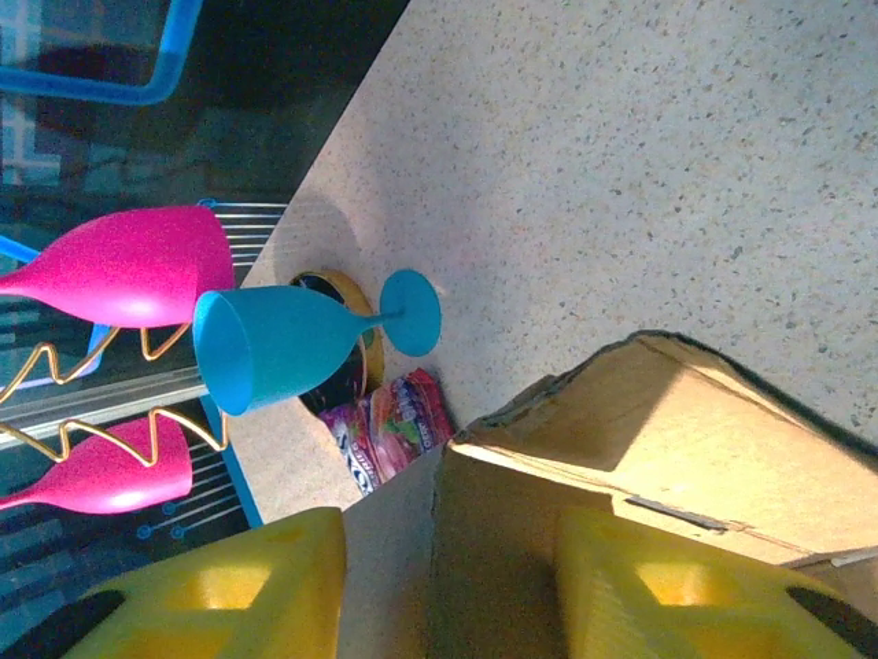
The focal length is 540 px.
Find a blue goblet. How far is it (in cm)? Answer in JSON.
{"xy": [269, 342], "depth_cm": 32.5}
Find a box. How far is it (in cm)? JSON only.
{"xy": [660, 433], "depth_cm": 10.6}
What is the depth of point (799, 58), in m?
0.242
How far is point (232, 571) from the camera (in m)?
0.072
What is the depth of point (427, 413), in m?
0.431
